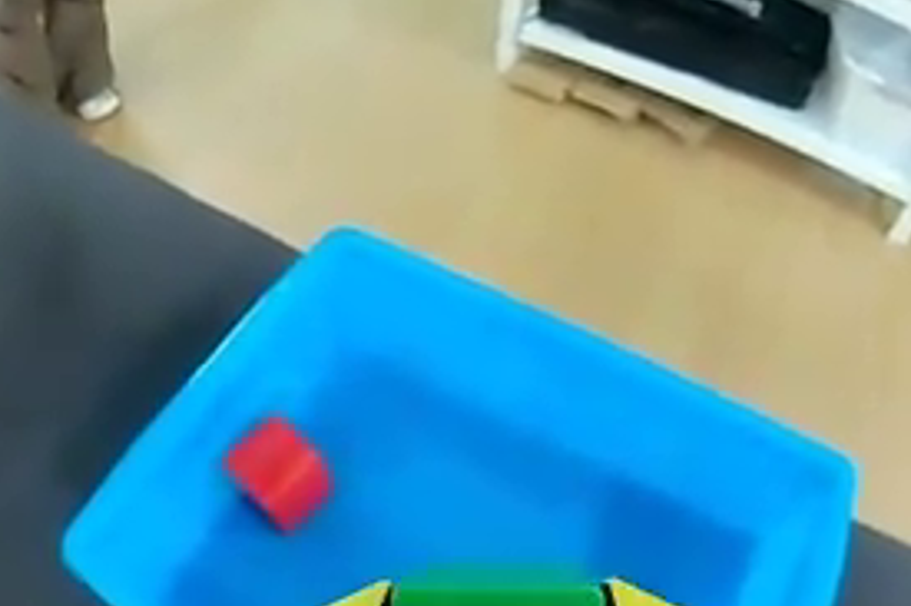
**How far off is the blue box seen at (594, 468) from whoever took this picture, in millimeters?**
298 mm

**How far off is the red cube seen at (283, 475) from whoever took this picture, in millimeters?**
250 mm

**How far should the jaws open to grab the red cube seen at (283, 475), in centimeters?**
4.0 cm

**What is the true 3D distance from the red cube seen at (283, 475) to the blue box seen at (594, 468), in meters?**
0.130 m

